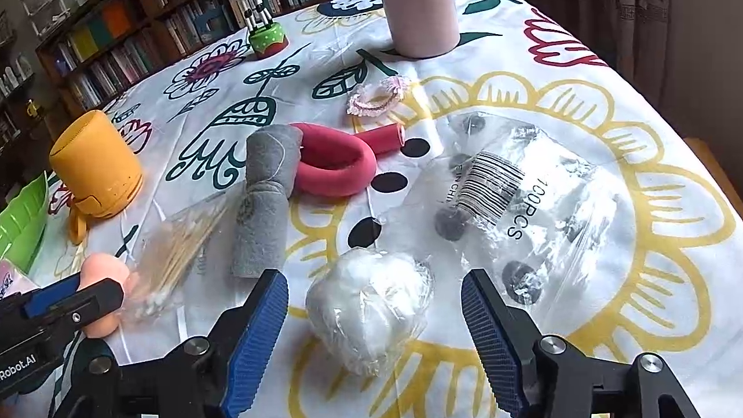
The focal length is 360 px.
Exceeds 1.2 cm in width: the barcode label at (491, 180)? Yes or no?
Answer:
Yes
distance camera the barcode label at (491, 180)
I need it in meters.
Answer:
About 0.155 m
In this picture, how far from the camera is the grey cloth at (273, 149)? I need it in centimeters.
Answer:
About 18.6 cm
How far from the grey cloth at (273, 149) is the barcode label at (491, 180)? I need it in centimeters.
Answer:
About 11.3 cm
